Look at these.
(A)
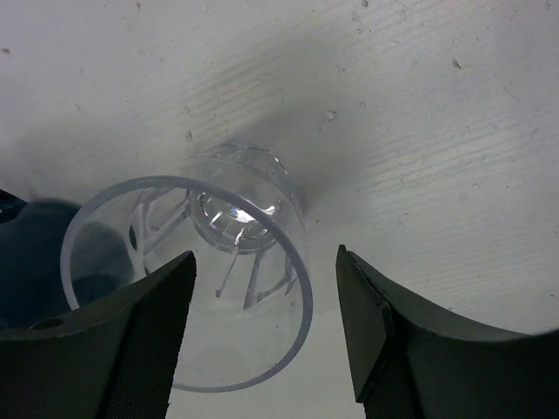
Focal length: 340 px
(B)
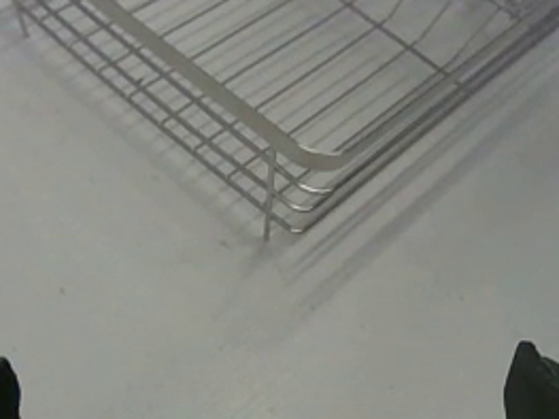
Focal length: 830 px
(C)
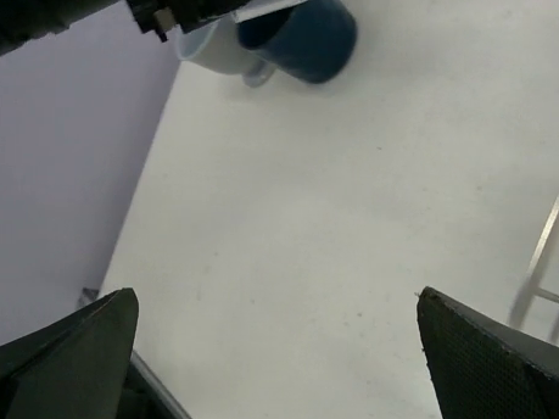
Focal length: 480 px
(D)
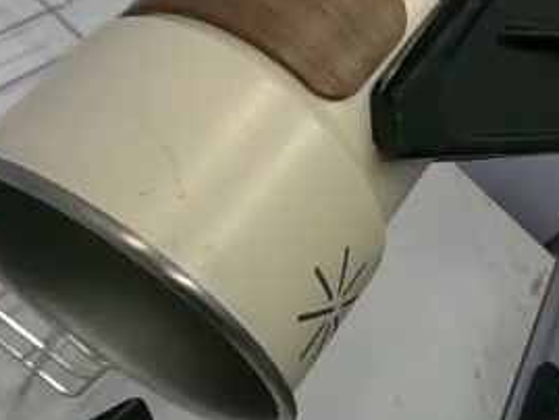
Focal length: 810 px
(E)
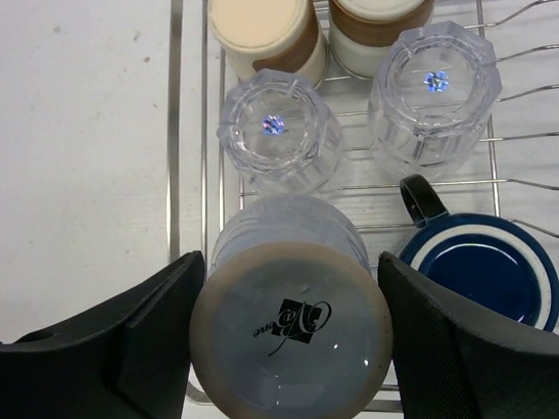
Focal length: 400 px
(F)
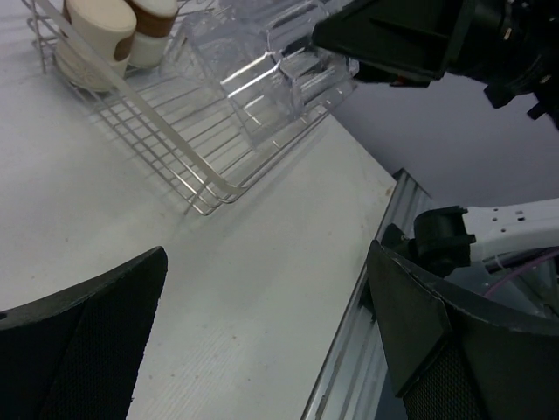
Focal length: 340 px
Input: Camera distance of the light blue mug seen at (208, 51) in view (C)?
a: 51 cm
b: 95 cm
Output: a
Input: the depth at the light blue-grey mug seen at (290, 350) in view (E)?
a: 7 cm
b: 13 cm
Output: b
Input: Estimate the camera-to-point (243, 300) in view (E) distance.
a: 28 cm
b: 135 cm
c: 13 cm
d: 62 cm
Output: c
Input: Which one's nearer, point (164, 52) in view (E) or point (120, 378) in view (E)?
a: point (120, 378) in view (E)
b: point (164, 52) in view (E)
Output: a
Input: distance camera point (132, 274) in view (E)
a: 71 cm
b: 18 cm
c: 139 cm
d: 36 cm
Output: d
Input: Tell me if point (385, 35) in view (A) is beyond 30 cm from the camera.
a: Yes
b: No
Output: b
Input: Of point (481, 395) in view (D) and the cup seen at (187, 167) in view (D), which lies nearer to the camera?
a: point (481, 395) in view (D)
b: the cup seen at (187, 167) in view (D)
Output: b
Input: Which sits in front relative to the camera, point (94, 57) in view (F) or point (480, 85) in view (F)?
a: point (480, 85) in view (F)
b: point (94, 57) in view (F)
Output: b
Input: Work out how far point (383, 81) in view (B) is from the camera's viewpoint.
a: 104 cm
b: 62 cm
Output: b
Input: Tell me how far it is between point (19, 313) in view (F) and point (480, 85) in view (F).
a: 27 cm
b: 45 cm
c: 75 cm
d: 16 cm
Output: c
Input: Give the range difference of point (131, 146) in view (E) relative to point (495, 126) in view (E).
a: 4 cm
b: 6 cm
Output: b
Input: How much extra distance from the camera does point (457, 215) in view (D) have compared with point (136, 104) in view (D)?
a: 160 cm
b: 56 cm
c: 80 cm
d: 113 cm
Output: b
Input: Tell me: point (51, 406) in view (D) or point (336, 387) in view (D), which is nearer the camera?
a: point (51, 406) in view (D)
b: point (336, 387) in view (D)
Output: a
